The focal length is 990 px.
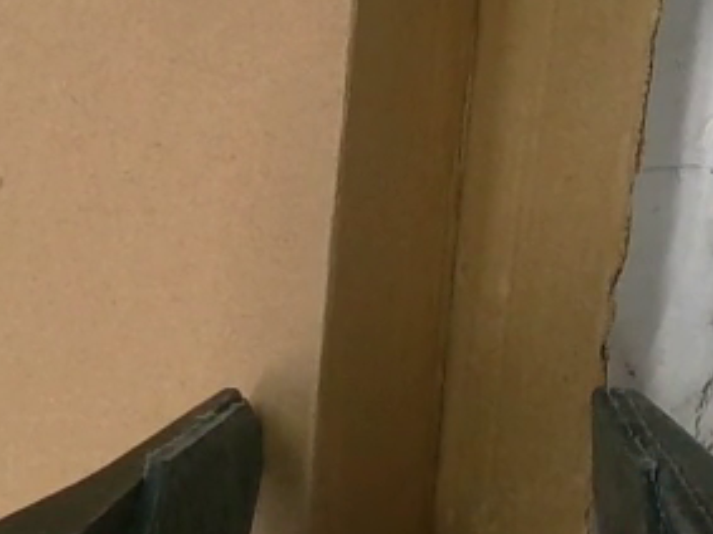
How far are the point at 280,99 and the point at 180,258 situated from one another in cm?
3.0

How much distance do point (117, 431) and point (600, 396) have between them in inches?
3.04

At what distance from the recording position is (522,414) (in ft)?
0.56

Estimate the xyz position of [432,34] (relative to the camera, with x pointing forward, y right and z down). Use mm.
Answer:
(170, 13, -40)

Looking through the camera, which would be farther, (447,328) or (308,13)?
(447,328)

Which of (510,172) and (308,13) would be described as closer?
(308,13)

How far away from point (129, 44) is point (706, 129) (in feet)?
0.33

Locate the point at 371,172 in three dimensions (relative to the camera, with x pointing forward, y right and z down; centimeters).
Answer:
(15.7, 0.3, -1.5)

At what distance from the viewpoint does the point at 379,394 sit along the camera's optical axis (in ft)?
0.53

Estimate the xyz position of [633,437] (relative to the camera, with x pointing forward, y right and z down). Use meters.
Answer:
(0.118, 0.034, 0.021)

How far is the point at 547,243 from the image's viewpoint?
170mm

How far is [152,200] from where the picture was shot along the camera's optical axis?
0.16m

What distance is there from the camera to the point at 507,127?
176 millimetres

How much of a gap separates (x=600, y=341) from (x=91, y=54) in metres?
0.10

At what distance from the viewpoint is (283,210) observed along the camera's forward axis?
6.03 inches

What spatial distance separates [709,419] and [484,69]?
7.4cm

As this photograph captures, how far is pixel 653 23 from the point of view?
0.16m

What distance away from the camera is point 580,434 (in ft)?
0.53

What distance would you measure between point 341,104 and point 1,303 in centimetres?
7.0

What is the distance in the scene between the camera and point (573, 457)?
0.536 ft
